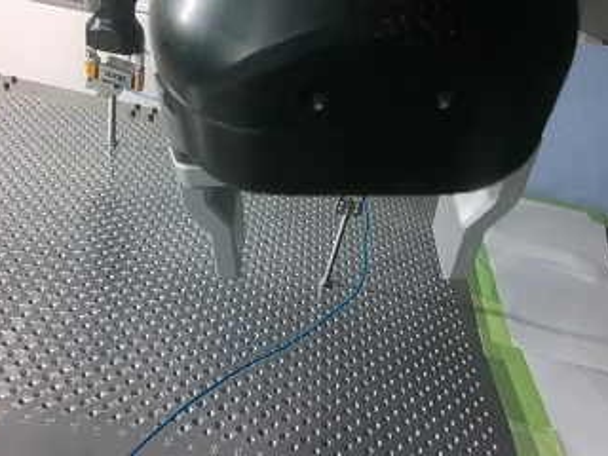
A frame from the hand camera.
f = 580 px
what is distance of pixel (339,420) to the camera 21.8 inches
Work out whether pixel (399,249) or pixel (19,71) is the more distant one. Pixel (19,71)
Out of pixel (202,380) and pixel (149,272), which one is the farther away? Pixel (149,272)
